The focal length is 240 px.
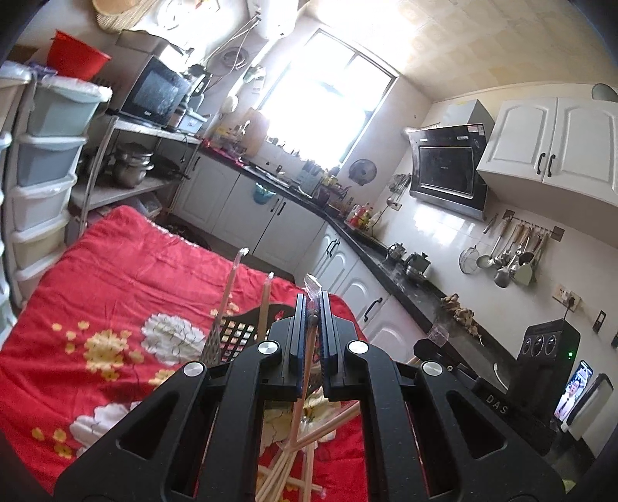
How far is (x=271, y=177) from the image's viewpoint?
6.848 feet

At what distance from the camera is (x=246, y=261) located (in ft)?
6.69

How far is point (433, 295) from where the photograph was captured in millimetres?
1227

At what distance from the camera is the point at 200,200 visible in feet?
6.01

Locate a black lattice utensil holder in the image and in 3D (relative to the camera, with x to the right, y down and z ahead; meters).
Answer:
(235,334), at (-0.102, 0.123, 0.305)

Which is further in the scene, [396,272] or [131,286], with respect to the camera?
[396,272]

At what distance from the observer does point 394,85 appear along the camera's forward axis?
2247mm

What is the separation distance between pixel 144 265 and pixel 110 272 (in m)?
0.09

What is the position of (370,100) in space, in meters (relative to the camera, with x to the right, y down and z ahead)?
(0.726, -1.709, 2.348)

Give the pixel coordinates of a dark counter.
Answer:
(387, 266)

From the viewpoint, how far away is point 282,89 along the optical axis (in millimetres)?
2182

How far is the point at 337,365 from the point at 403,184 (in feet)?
8.05

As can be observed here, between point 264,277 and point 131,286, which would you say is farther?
point 264,277

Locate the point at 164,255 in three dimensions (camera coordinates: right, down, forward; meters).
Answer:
(-0.346, 0.021, 0.498)

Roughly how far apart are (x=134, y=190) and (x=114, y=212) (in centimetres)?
74.4

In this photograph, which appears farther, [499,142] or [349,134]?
[349,134]

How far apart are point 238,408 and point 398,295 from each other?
89.3 centimetres

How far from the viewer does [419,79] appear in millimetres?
2058

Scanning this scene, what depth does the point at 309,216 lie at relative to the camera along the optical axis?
6.593 feet
